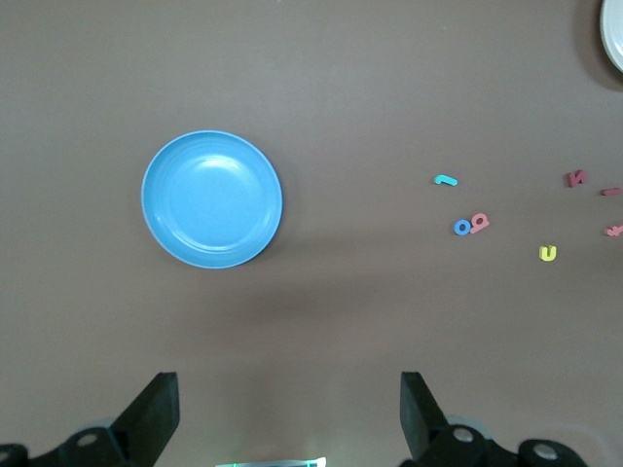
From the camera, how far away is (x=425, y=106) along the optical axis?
0.547 metres

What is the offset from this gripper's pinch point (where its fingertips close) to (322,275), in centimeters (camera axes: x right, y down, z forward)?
(2.3, -0.3, 42.9)

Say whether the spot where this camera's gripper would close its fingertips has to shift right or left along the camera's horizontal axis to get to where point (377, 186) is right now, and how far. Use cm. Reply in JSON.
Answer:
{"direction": "right", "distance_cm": 10.5}

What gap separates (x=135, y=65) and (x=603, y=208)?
0.734 meters

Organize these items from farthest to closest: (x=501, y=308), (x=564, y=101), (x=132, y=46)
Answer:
1. (x=501, y=308)
2. (x=564, y=101)
3. (x=132, y=46)

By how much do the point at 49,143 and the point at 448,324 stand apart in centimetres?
66.5

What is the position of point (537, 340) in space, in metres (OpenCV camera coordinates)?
(0.380, 0.174, 0.636)

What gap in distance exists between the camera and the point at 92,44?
508 mm

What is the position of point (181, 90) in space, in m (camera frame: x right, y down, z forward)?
(-0.186, -0.206, 0.526)

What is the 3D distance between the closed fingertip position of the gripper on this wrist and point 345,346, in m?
0.474

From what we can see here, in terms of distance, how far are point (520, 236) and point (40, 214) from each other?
28.89 inches

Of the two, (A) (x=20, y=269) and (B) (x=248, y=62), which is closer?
(B) (x=248, y=62)

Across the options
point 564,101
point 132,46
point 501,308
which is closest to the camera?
point 132,46

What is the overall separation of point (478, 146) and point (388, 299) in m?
0.271

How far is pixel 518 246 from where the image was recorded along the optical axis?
0.599 metres

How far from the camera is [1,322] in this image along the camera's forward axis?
58.2cm

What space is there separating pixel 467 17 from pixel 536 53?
116mm

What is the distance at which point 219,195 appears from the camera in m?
0.551

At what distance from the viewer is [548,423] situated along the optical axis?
671 millimetres

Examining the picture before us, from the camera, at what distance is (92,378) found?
61.0 centimetres

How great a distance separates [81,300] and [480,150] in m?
0.653

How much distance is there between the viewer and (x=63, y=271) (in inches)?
22.48

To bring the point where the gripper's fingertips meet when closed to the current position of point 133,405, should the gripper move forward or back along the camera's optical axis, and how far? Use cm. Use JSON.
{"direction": "back", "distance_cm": 4.2}

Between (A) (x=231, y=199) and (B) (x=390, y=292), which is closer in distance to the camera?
(A) (x=231, y=199)

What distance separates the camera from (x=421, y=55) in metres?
0.532

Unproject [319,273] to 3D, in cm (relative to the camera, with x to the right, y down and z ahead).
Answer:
(0.8, 5.6, 59.2)
